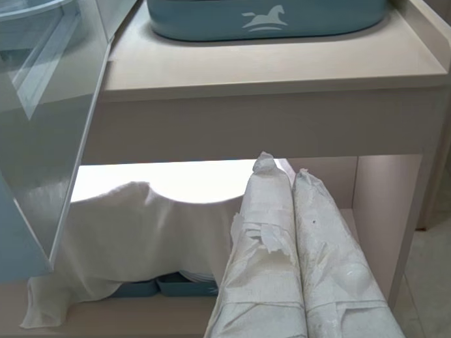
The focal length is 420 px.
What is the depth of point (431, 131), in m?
0.50
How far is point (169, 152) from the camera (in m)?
0.52
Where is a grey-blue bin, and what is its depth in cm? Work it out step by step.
Location: (294, 6)
Edge pixels: (148, 9), (386, 9)
Apparent size = 386 − 148 = 238 px
Real size ≈ 31.3 cm
Distance from the camera = focal length × real size ÷ apparent size = 420 × 31.3 ÷ 238 = 55.2 cm
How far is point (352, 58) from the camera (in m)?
0.49
